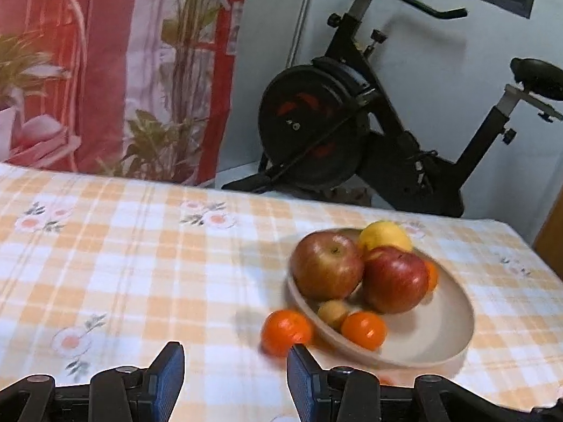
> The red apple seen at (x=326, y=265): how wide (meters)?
0.065 meters
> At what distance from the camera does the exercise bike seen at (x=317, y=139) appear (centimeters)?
138.4 centimeters
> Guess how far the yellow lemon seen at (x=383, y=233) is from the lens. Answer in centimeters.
38.6 centimeters
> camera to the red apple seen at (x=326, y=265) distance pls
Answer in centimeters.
32.9 centimeters
